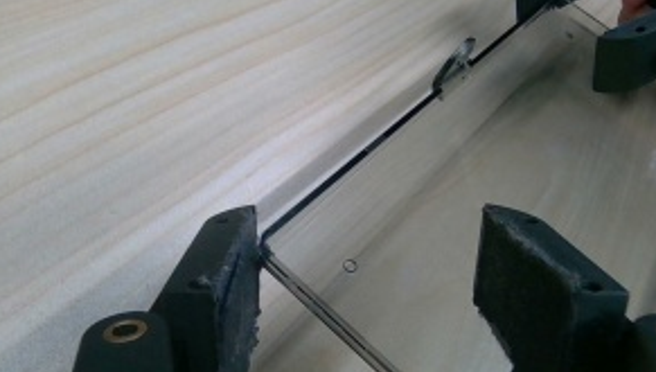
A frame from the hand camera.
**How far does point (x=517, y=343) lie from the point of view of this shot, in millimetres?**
83mm

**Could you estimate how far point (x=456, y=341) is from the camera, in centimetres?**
14.6cm

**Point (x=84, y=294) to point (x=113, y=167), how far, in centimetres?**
4.0cm

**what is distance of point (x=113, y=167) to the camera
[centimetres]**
14.5cm

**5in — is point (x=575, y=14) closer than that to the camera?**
No

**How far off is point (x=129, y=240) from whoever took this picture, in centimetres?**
13.3cm

